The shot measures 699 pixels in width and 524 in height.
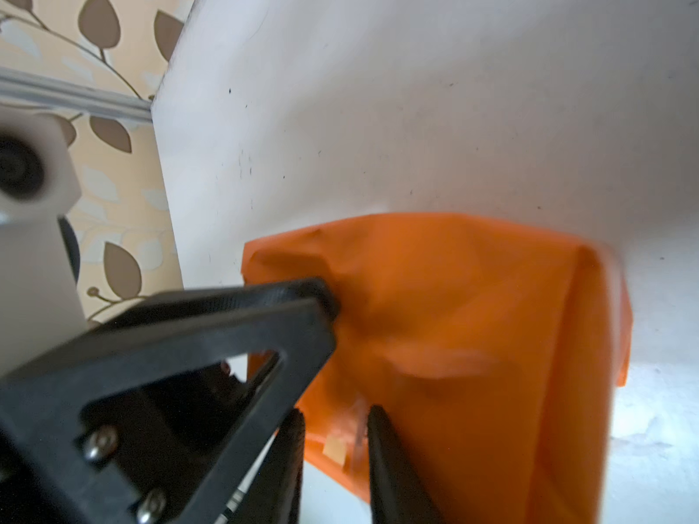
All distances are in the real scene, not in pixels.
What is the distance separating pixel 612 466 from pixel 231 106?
467 mm

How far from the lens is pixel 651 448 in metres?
0.153

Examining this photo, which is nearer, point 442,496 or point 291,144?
point 442,496

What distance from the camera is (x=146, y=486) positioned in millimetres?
77

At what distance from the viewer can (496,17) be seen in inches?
6.79

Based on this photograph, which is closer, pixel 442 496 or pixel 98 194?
pixel 442 496

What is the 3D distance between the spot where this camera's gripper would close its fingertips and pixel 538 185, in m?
0.161

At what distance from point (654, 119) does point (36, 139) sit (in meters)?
0.244

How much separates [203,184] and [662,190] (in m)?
0.500

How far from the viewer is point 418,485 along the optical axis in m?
0.065

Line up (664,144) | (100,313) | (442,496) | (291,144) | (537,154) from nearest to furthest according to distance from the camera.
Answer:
(442,496) < (664,144) < (537,154) < (291,144) < (100,313)

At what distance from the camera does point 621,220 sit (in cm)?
15.0

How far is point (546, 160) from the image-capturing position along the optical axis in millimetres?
166

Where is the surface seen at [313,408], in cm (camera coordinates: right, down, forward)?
(-1.4, 5.1, 10.9)

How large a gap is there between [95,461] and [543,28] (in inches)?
9.84

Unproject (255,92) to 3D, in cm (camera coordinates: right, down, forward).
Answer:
(-11.1, -18.8, 33.7)

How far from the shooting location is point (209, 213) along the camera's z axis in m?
0.453

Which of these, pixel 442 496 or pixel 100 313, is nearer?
pixel 442 496

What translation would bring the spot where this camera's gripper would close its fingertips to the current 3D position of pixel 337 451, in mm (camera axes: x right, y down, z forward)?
(1, 14, 9)

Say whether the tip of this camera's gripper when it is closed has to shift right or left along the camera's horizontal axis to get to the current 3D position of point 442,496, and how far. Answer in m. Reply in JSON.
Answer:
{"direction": "right", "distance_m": 0.029}

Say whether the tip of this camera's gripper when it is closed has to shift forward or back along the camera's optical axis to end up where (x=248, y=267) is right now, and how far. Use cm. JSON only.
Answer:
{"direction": "forward", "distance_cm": 2.9}

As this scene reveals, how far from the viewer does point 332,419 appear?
4.10 inches

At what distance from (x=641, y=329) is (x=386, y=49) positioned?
226mm

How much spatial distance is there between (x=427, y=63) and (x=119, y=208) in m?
0.641

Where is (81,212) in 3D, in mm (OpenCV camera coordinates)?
(-508, -89, 528)

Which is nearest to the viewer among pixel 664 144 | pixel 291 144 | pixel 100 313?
pixel 664 144

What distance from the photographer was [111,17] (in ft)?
1.431
